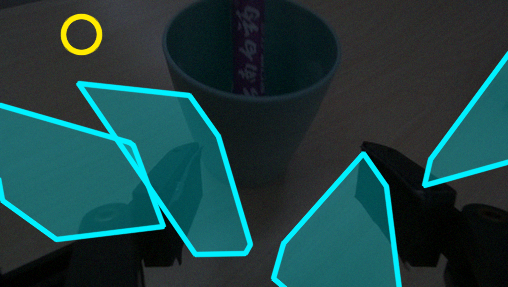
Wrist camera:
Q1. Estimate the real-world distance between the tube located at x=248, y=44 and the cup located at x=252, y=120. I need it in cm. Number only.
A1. 4.2

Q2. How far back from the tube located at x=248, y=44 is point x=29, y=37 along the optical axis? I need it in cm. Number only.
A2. 13.8

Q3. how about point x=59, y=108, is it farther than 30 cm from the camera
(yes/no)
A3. no

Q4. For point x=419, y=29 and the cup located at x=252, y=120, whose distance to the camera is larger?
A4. point x=419, y=29

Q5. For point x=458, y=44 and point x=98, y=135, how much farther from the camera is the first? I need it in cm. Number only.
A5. 11.1

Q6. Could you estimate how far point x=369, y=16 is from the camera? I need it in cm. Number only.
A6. 33.6

